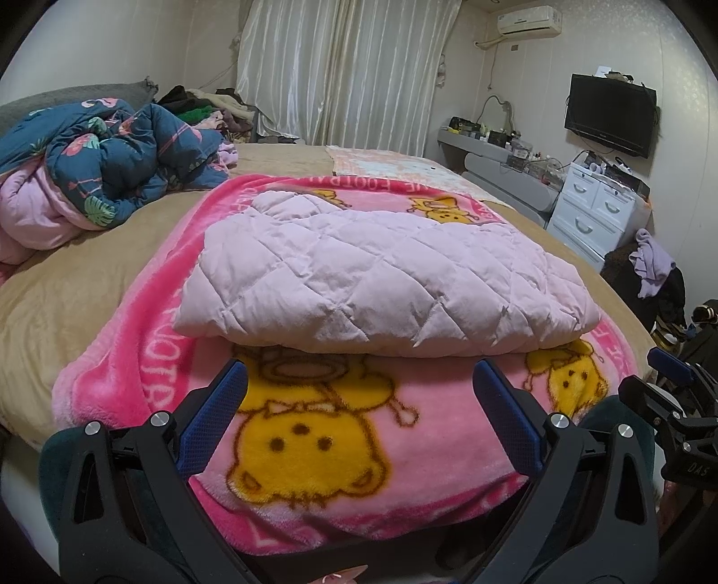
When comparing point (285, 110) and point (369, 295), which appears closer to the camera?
point (369, 295)

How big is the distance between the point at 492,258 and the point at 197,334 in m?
0.377

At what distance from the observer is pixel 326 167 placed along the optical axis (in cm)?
114.7

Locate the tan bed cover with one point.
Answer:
(67,297)

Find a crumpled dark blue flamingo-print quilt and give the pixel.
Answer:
(112, 153)

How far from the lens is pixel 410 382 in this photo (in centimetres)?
29.7

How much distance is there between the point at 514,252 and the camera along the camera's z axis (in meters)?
0.404

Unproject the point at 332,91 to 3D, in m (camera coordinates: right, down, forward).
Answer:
(-0.261, -1.971, 2.284)

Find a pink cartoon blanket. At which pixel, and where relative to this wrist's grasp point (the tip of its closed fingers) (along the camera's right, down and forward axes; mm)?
[323,440], offset (-33, 113, 105)

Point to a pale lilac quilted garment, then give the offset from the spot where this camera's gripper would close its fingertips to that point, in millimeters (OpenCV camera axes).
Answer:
(382, 279), offset (24, -42, 147)

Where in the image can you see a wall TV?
(610, 115)

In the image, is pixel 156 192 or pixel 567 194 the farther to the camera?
pixel 567 194

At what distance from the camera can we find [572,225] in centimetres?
130.3

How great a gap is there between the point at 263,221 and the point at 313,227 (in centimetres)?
7.0

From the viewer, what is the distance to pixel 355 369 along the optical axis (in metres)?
0.302

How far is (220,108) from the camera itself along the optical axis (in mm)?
1744

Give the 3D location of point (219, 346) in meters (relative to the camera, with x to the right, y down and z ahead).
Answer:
(-0.162, 0.070, 0.291)

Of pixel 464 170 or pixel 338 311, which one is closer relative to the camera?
pixel 338 311

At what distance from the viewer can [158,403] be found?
21.0 cm

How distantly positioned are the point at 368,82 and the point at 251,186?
2.408 metres

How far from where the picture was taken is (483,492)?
0.218m

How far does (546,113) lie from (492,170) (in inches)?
32.08
